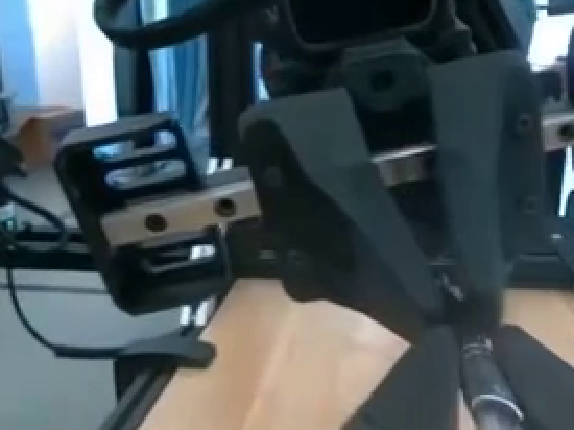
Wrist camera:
Relative to the camera, point x=493, y=234 sits at a depth of 13.8 cm.
Looking through the camera, point x=520, y=401 is about 7.7 cm away.
For point x=197, y=161 versus point x=36, y=126, closer to the camera is point x=197, y=161.
Comparing point x=80, y=380 and point x=537, y=161, the more distant object is point x=80, y=380.
Going straight from point x=493, y=234 to point x=537, y=161 covers 5.1 cm.
